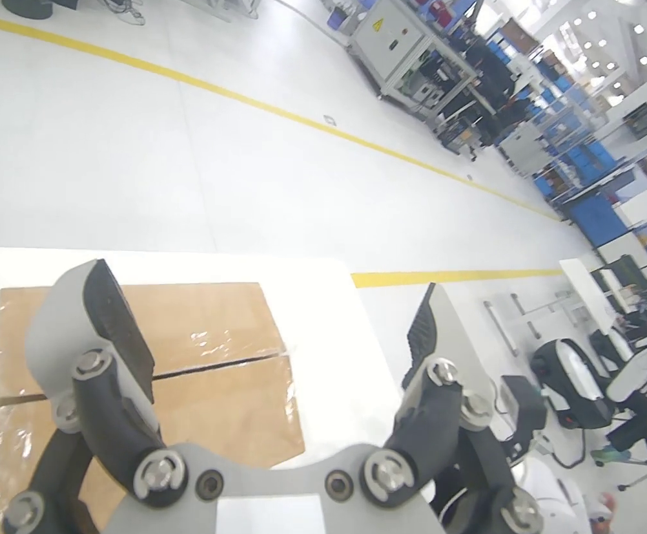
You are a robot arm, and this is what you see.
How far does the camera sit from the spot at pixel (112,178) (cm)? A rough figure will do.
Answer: Maybe 124 cm.
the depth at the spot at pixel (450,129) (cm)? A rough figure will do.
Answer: About 492 cm.
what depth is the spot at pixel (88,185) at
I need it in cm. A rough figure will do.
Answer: Around 116 cm.
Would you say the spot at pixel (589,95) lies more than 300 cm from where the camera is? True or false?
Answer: True
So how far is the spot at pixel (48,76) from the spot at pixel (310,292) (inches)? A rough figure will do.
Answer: The distance is about 67 in.
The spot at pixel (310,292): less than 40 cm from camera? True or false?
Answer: False
